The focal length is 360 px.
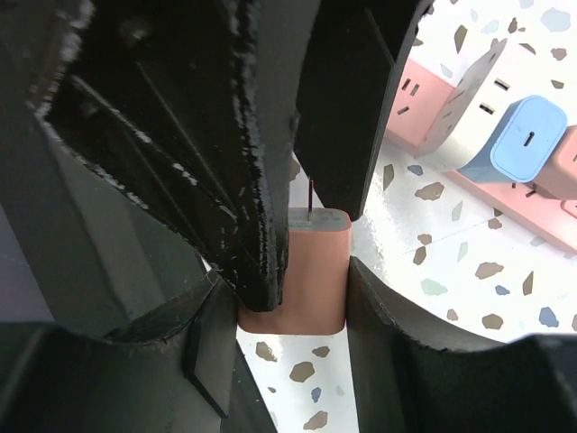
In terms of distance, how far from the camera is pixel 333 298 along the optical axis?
0.416ft

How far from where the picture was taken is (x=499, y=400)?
4.0cm

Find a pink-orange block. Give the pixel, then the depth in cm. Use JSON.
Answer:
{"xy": [315, 248], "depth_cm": 12.0}

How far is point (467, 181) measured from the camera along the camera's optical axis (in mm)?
229

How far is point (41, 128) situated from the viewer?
9.27 inches

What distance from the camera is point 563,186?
0.190 metres

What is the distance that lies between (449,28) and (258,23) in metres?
0.246

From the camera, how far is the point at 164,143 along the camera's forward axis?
7.0cm

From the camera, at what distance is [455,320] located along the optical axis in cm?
26.0

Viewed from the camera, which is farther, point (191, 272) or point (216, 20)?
point (191, 272)

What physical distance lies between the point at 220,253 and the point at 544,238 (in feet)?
0.788

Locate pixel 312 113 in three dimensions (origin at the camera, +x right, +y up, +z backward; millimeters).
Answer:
(6, 41, -133)

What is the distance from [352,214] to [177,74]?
0.327ft

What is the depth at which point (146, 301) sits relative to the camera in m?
0.248

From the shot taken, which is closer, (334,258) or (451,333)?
(451,333)

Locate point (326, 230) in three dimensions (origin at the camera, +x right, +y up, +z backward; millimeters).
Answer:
(11, -3, -120)

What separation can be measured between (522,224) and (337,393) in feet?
0.588

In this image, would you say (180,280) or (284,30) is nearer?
(284,30)
